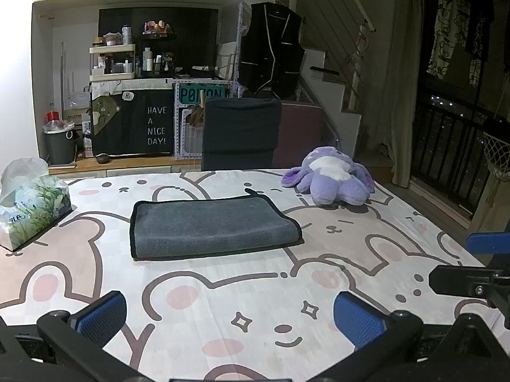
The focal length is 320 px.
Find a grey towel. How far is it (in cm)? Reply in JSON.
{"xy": [171, 229], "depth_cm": 55.9}
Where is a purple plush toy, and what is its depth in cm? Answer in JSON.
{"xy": [327, 173], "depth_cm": 72.4}
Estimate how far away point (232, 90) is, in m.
2.168
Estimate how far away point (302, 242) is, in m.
0.579
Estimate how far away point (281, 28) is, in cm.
191.6
